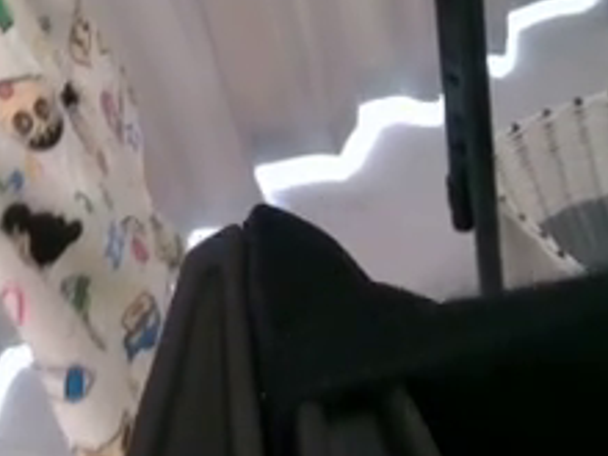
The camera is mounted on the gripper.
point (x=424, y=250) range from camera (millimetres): 1475
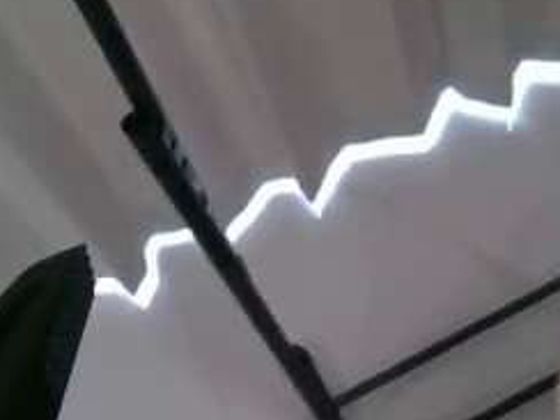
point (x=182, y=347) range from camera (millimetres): 1235
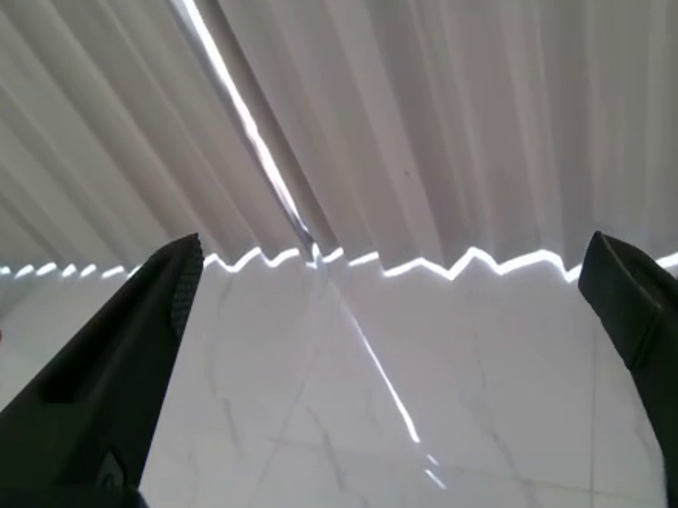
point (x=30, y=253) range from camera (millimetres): 2222
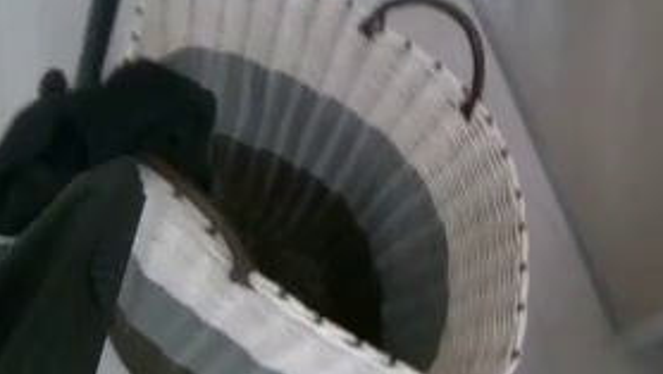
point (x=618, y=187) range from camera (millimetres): 1318
